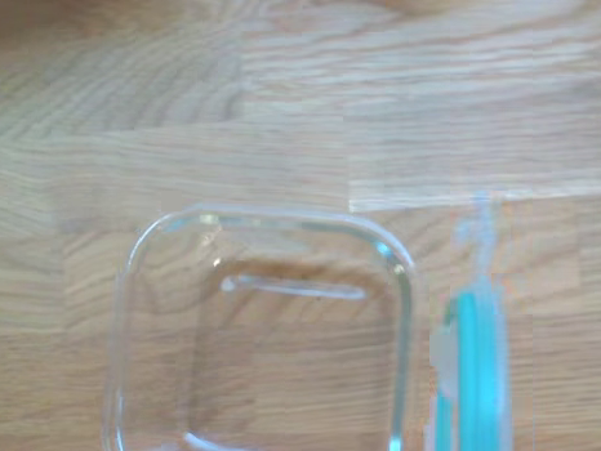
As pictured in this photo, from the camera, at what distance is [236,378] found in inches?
14.39

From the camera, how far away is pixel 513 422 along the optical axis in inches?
13.20

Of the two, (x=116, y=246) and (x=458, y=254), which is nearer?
(x=458, y=254)

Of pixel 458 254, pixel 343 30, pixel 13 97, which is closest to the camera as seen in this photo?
pixel 458 254

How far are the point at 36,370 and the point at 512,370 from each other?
233 mm

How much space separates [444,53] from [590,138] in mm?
76

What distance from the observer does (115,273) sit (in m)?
0.389

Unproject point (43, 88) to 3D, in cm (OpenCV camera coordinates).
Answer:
(-13.6, -7.2, 41.3)

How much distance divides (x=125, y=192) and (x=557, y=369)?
223 mm

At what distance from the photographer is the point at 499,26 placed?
0.361 metres

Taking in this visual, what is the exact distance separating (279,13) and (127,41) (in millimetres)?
82

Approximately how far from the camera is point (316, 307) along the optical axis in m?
0.362

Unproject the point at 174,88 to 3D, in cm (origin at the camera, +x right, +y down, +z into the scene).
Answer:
(-6.4, -6.9, 39.5)

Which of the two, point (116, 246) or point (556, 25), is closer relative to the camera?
point (556, 25)

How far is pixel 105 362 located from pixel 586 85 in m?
0.261

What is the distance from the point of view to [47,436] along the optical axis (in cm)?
38.4

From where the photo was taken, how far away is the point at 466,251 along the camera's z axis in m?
0.350

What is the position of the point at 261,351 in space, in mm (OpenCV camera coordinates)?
(-19, 60, 365)

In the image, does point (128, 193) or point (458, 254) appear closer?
point (458, 254)

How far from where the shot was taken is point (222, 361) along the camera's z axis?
0.369 metres

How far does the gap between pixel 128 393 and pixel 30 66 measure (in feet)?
0.596

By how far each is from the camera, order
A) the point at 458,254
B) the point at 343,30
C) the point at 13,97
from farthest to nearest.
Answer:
the point at 13,97 → the point at 343,30 → the point at 458,254

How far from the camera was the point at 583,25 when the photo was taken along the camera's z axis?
352mm
